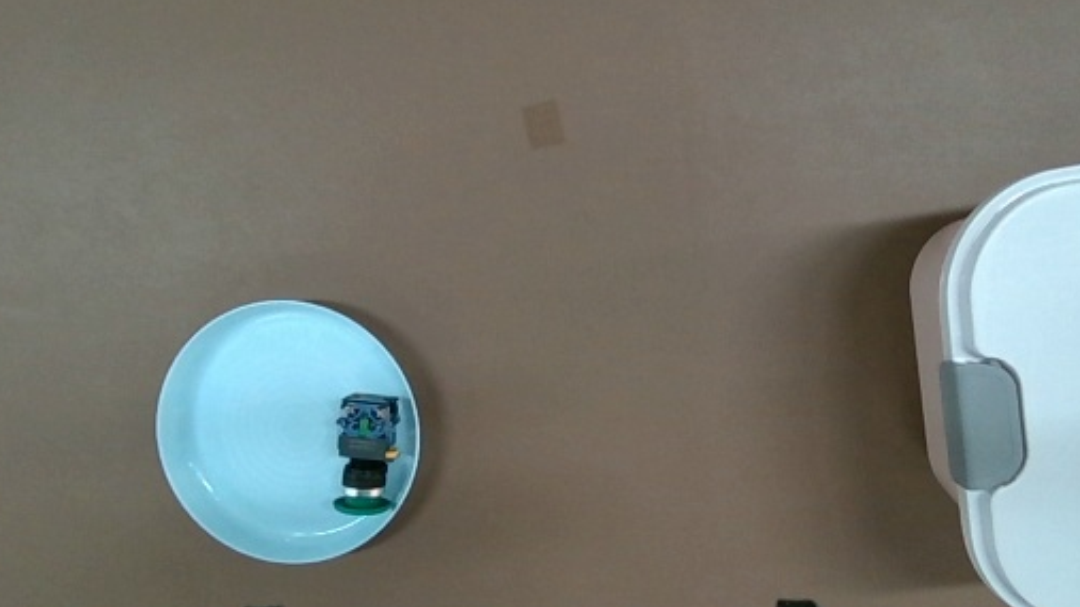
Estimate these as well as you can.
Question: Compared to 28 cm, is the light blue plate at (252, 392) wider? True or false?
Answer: False.

